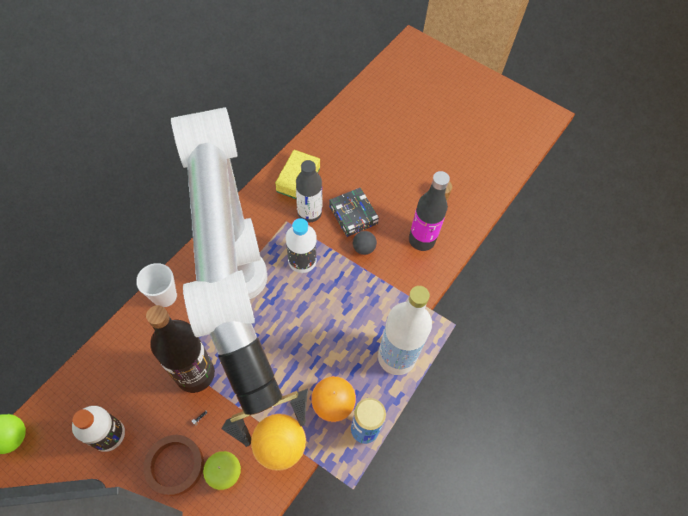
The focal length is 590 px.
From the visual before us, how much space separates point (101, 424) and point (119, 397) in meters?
0.126

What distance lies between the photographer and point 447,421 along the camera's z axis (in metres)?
1.985

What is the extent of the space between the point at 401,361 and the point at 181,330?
0.396 metres

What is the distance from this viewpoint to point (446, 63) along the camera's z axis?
1.545 metres

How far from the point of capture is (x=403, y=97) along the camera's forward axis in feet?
4.871

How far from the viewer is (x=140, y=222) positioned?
2301 mm

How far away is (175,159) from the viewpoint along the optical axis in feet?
8.025

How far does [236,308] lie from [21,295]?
64.58 inches

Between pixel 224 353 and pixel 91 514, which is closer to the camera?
pixel 91 514

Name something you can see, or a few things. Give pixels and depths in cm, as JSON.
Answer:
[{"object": "box", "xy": [353, 211], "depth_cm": 128.7}, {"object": "can", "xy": [367, 420], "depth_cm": 97.4}, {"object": "ball", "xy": [365, 242], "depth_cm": 123.0}]

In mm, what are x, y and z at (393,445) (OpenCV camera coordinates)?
(163, 621, 1942)

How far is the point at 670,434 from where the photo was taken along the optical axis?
1.992 m

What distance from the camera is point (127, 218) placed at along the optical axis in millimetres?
2306

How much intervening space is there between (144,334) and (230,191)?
1.223ft

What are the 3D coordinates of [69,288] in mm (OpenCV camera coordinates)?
(-1010, 112, 2161)

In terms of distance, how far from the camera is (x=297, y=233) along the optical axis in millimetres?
1128

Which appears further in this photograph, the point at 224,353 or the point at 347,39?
the point at 347,39

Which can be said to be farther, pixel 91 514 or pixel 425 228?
pixel 425 228
